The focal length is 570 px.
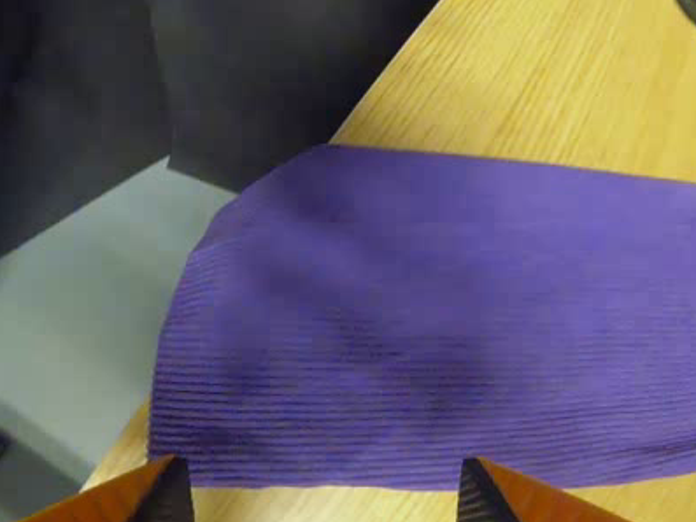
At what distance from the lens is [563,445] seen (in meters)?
0.19

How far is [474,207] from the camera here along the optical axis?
0.21m

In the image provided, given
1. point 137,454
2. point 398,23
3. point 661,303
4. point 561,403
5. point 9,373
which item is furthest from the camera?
point 9,373

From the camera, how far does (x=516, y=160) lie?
223 mm

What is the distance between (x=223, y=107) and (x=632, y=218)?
1.977 ft

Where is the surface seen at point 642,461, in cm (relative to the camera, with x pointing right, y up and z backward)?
(11.9, -9.2, -19.2)

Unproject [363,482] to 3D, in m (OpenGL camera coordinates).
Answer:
(0.006, -0.081, -0.168)

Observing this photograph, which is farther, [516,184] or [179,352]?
[516,184]

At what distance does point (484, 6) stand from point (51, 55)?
0.51m

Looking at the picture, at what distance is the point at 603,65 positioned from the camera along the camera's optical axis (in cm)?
25.0

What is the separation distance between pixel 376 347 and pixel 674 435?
14.0 centimetres

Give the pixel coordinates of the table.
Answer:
(572,79)

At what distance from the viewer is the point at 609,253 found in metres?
0.22

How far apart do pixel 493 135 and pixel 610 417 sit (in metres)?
0.14

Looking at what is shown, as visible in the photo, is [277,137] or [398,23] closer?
[398,23]

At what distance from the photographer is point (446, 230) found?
20.2 cm

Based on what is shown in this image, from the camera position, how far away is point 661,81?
25.7 centimetres

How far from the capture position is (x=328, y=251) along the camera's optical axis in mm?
189
